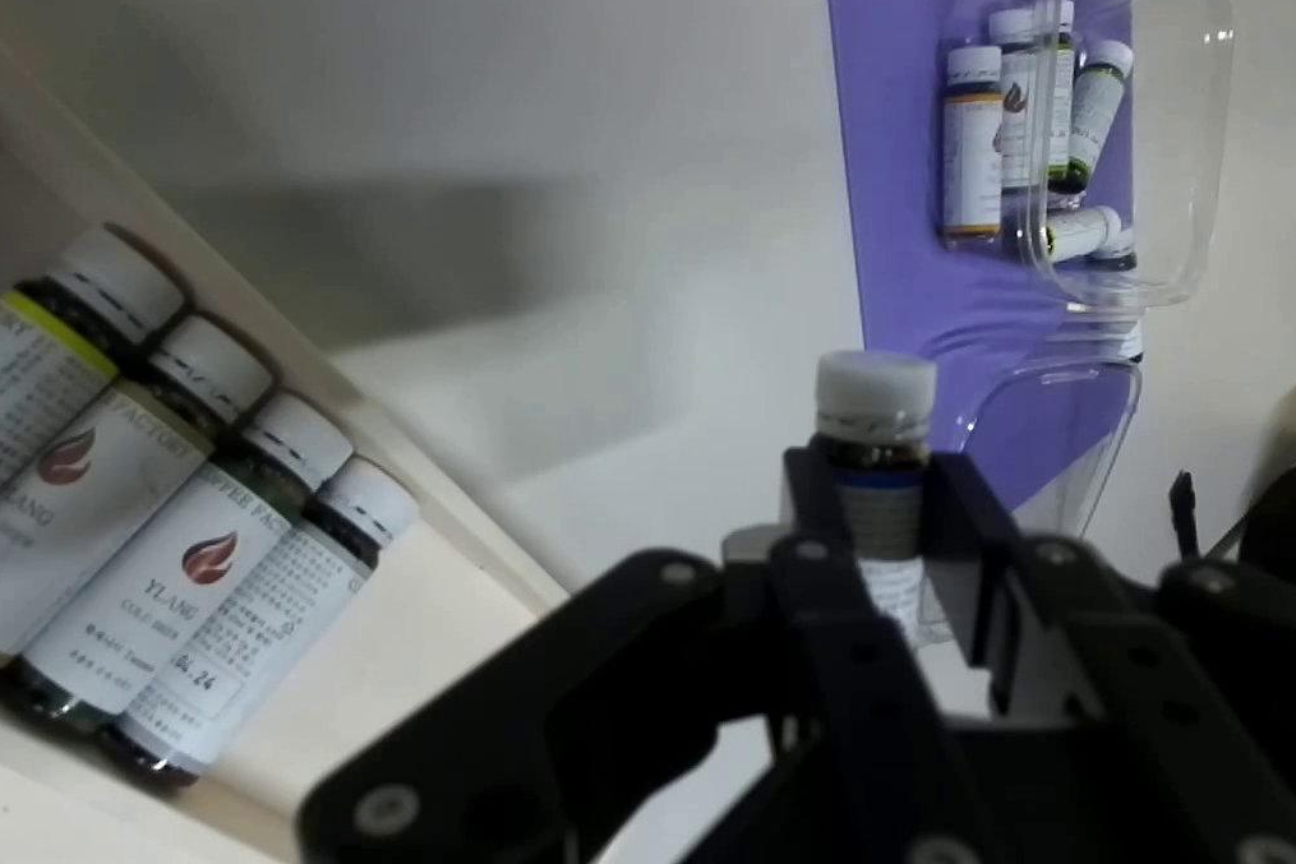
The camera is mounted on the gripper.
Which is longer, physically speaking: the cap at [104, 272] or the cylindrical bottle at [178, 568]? cylindrical bottle
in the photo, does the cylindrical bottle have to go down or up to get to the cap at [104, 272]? up
